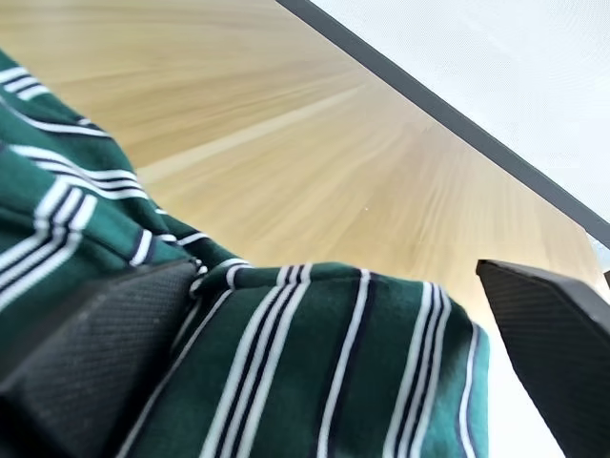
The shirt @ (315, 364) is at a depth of 7 centimeters.
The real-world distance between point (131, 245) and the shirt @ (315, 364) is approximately 8 centimeters.
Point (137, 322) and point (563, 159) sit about 66 centimeters from each other.
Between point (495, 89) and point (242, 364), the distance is 58 centimeters.
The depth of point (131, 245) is 10 centimeters.
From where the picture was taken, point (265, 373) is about 7 centimeters away.
